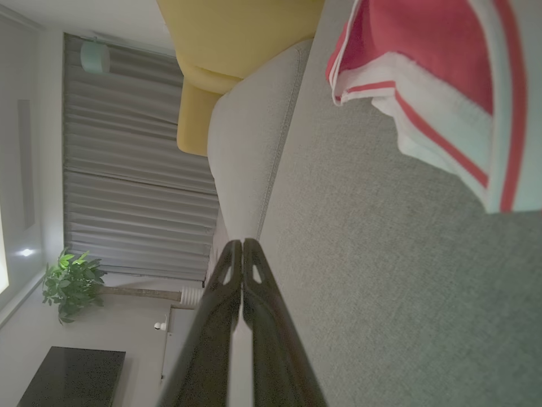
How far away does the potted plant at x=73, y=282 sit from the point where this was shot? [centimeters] 286.6 cm
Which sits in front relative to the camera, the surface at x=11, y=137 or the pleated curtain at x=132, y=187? the surface at x=11, y=137
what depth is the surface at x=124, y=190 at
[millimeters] 3588 mm
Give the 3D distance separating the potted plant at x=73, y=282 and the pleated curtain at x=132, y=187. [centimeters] 138.9 cm
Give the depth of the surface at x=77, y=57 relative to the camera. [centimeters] 305.1 cm
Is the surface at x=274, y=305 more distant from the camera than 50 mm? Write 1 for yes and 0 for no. 1
